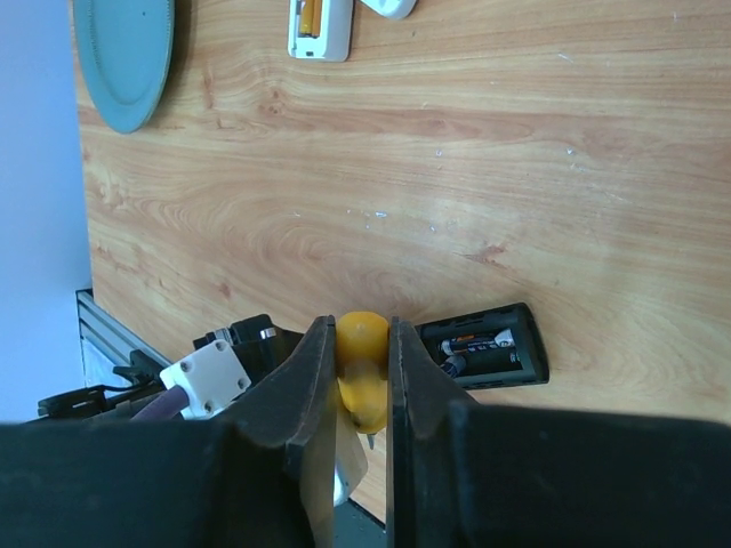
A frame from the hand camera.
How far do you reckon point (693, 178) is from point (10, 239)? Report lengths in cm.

~75.0 centimetres

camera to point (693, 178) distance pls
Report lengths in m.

That's 0.185 metres.

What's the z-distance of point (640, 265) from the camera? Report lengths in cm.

I'd estimate 20.3 centimetres.

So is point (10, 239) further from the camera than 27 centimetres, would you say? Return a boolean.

True

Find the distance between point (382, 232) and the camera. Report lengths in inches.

I'd say 11.7 inches.

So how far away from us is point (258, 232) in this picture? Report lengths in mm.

Estimated at 384 millimetres.

